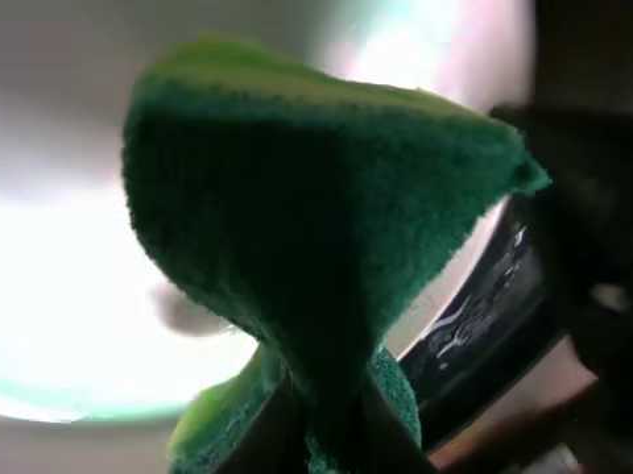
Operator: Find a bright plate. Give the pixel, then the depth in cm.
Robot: (9, 290), 10.7 centimetres
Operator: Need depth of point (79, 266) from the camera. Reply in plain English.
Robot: It's about 11.2 centimetres away.
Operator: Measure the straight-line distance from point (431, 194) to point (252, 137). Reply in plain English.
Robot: About 3.6 centimetres, straight-line.
